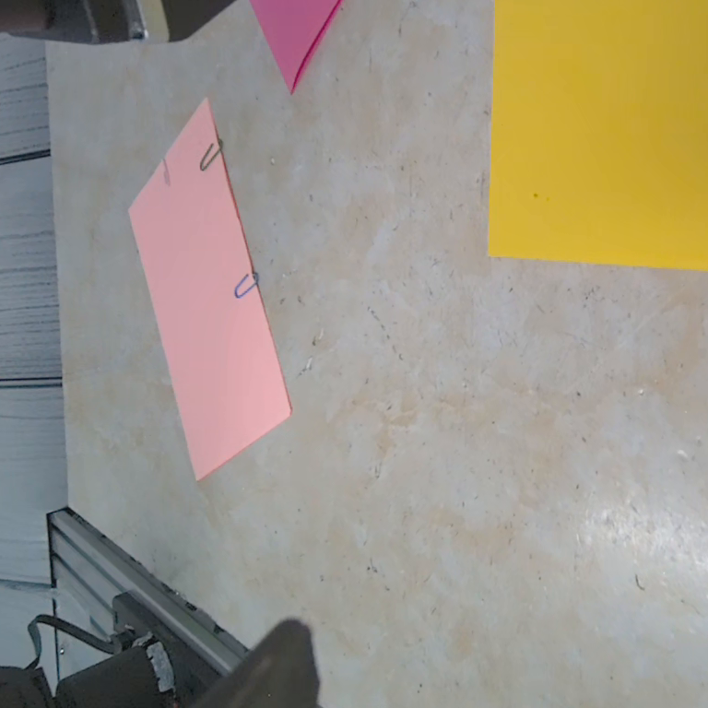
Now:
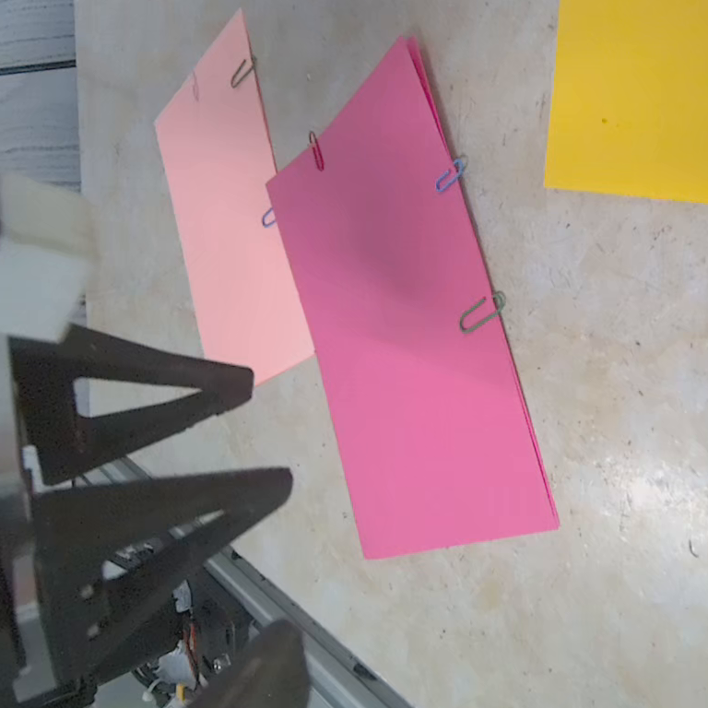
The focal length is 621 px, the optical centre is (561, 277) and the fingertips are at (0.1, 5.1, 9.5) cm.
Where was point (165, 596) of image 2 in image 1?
[148, 677]
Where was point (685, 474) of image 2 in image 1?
[627, 512]
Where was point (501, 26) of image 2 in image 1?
[442, 113]
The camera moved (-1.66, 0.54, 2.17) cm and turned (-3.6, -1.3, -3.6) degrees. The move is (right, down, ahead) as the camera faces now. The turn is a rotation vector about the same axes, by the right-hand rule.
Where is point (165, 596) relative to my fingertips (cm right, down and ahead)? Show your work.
Match in image 1: (148, 677)
Lens distortion: small, but non-square pixels can throw off triangulation
Depth by eye ≈ 20.1 cm
Right of the camera ≈ -12.9 cm
Down from the camera ≈ 9.6 cm
From the fingertips = (right, down, depth) - fingertips = (-12.9, 9.6, 20.1) - (0.1, 5.1, 9.5) = (-13.0, 4.5, 10.6) cm
Between the fingers? no
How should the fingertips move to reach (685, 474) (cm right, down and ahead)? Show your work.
Match in image 1: (627, 512)
Lens distortion: small
Corrected for the turn = (627, 512) rotated by (3.6, 1.3, 3.6) degrees = (626, 473)
Disparity in x = 626 - 685 = -59 px
Pixels from centre = 626 - 561 = 65 px
Depth = (focal length * move right - pixels from centre * move ahead) / disparity = (621 * (-1.66) - 65 * 2.17) / (-59) = (-1030.86 - 141.05) / (-59) = -1171.91 / (-59) = 19.9 cm
Right of the camera ≈ 3.9 cm
Down from the camera ≈ 5.8 cm
From the fingertips = (right, down, depth) - fingertips = (3.9, 5.8, 19.9) - (0.1, 5.1, 9.5) = (3.8, 0.7, 10.4) cm
Between the fingers? no
